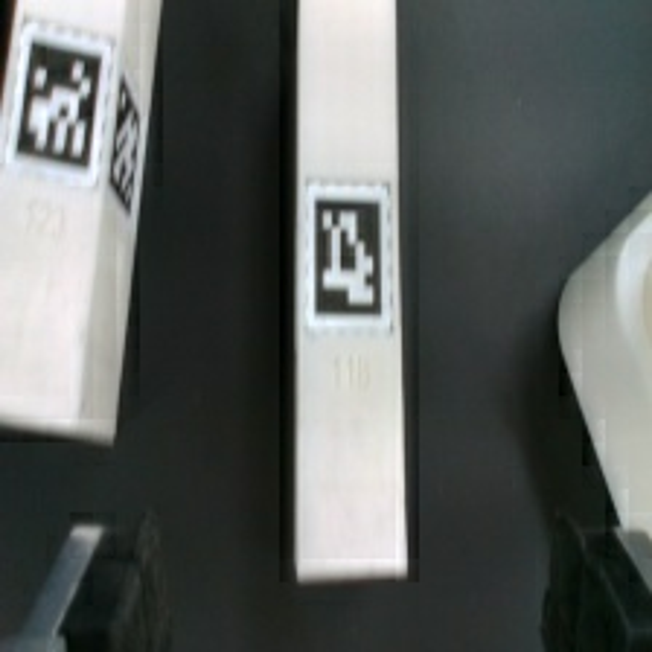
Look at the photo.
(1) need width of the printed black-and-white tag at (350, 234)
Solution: around 2.3cm
